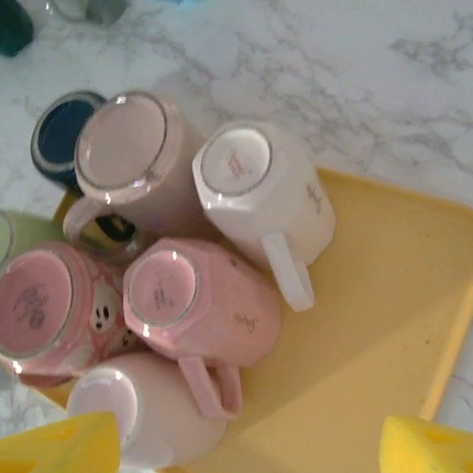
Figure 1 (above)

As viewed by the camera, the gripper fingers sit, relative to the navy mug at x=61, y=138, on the right.
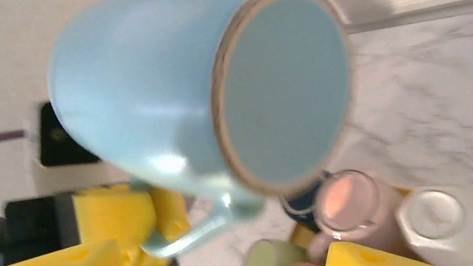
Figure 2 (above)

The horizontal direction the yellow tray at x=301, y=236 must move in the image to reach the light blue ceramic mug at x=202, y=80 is left.
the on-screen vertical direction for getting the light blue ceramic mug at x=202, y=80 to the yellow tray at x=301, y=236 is down
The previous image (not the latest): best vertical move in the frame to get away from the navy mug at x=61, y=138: down
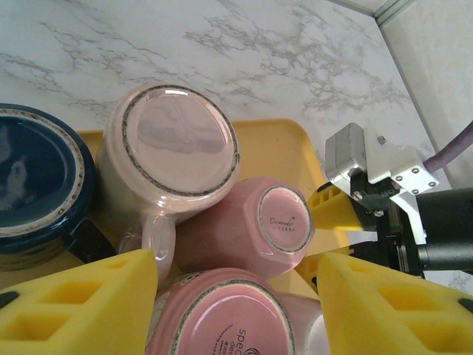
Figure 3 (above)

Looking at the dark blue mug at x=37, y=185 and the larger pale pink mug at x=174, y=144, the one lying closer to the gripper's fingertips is the larger pale pink mug.
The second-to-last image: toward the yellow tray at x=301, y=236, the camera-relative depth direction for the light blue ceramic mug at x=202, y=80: farther
